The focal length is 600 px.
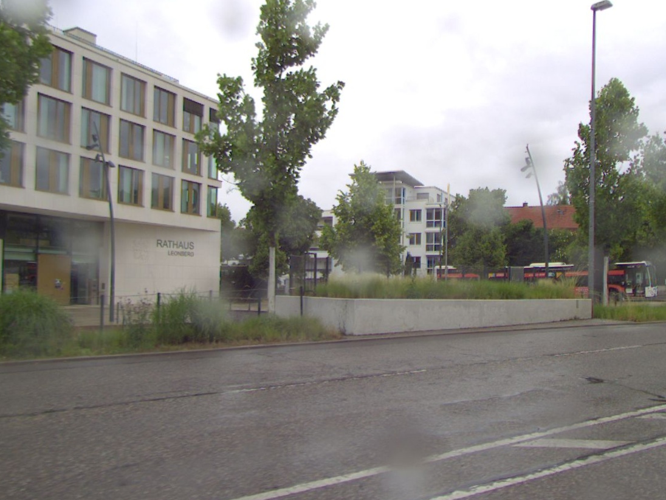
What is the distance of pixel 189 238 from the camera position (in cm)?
5135

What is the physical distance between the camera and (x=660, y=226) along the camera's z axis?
25.1 meters

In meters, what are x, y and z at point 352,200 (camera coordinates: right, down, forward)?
(0.93, -2.27, 28.85)

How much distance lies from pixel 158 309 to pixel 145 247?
1535 inches

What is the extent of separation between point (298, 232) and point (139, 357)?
60.3 meters

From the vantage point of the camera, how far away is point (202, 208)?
51.8 meters

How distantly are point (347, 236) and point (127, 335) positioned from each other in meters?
19.6

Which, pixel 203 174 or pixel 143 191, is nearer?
pixel 143 191

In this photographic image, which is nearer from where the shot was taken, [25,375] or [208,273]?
[25,375]

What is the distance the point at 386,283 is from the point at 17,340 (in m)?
7.84

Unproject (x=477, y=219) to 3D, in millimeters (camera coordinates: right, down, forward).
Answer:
(11334, -2289, 46868)

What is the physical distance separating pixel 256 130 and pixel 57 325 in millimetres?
5293

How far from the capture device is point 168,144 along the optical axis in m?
48.7

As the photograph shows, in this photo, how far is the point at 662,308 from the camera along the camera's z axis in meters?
21.1

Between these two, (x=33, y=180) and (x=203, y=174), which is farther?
(x=203, y=174)

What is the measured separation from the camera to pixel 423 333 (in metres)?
13.2

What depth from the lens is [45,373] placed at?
8.00 meters

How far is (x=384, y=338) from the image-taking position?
486 inches

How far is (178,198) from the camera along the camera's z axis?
49681 millimetres

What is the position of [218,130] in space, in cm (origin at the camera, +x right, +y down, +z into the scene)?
(-242, -242, 1272)

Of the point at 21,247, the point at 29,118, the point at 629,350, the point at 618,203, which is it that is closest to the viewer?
the point at 629,350

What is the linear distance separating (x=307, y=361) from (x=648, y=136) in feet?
76.8

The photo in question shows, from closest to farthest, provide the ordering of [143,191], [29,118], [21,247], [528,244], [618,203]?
[618,203] < [29,118] < [21,247] < [143,191] < [528,244]
